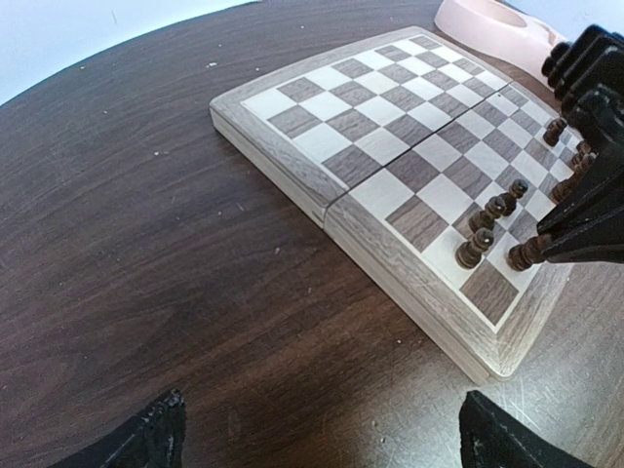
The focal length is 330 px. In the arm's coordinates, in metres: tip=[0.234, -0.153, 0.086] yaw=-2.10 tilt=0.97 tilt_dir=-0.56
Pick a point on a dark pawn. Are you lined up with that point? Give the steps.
Dark pawn: at (469, 253)
Spot straight below the gripper: (316, 417)
Offset right in the picture: about 0.084 m
Offset up in the picture: about 0.082 m
Picture right, in the arm's axes = (cos(yaw), sin(yaw)) = (cos(-2.10), sin(-2.10)) = (-0.505, -0.863)
Picture up, in the arm's axes = (-sin(yaw), cos(yaw)) = (0.863, -0.505)
Move = offset right * picture right + offset up * picture up = 0.084 * (-0.505, -0.863) + 0.082 * (0.863, -0.505) = (0.028, -0.114) m
Target = tip + move = (0.234, -0.153) + (0.028, -0.114) = (0.262, -0.267) m
Distance to move = sqrt(0.028^2 + (-0.114)^2) = 0.117 m
Lined up (within 0.02 m)? 0.117 >= 0.02, so no
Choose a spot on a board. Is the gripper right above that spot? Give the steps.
Board: at (391, 134)
Spot straight below the gripper: (316, 417)
Offset right in the picture: about 0.051 m
Offset up in the picture: about 0.184 m
Picture right, in the arm's axes = (cos(yaw), sin(yaw)) = (cos(-2.10), sin(-2.10)) = (-0.505, -0.863)
Picture up, in the arm's axes = (-sin(yaw), cos(yaw)) = (0.863, -0.505)
Move = offset right * picture right + offset up * picture up = 0.051 * (-0.505, -0.863) + 0.184 * (0.863, -0.505) = (0.133, -0.137) m
Target = tip + move = (0.234, -0.153) + (0.133, -0.137) = (0.367, -0.290) m
Distance to move = sqrt(0.133^2 + (-0.137)^2) = 0.191 m
Lined up (within 0.02 m)? 0.191 >= 0.02, so no
